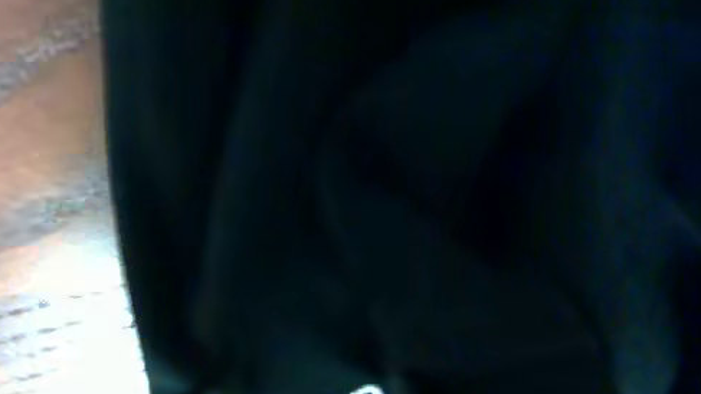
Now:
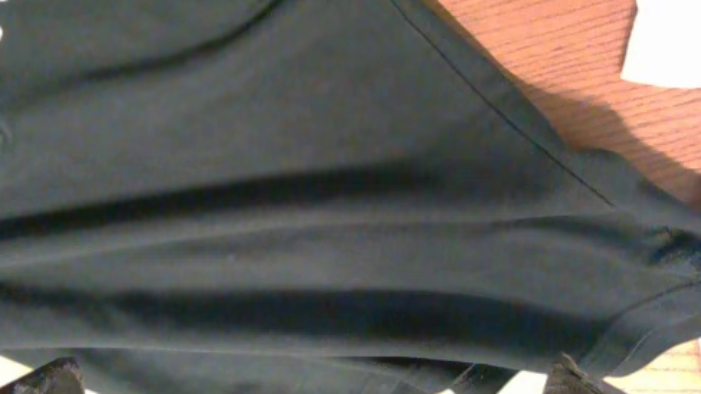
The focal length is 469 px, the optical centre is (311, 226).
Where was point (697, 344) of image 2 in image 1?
out of view
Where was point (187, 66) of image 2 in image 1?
out of view
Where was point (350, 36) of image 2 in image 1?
out of view
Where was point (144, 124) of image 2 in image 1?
out of view
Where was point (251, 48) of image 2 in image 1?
out of view
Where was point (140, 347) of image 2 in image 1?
out of view
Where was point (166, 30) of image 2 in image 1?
out of view
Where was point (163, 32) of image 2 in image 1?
out of view
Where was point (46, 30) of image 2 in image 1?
out of view
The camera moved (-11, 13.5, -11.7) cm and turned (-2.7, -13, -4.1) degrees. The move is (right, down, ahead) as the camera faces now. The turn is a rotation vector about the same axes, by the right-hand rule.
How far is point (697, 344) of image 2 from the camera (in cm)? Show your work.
Match in image 1: out of view, so can't triangulate
Depth ≈ 27.4 cm
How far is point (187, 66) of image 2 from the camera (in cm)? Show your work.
Match in image 1: out of view, so can't triangulate
Depth ≈ 25.7 cm
